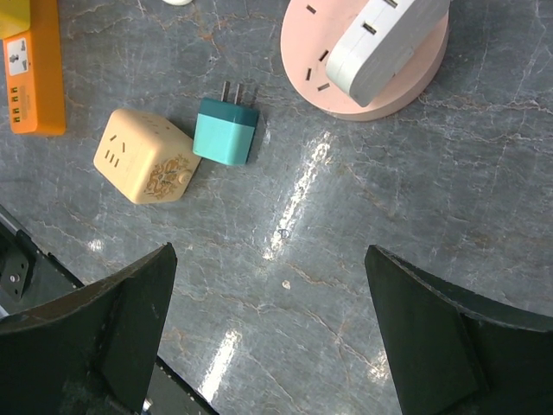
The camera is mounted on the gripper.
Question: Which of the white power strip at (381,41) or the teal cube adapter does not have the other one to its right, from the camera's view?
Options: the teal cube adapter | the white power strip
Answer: the white power strip

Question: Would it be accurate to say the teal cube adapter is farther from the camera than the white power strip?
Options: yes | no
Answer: yes

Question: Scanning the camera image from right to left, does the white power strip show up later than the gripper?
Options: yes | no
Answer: no

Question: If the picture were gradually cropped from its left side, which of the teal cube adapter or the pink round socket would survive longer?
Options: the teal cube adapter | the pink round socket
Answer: the pink round socket

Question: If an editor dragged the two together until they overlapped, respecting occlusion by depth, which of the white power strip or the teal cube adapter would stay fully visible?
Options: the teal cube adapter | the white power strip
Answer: the white power strip

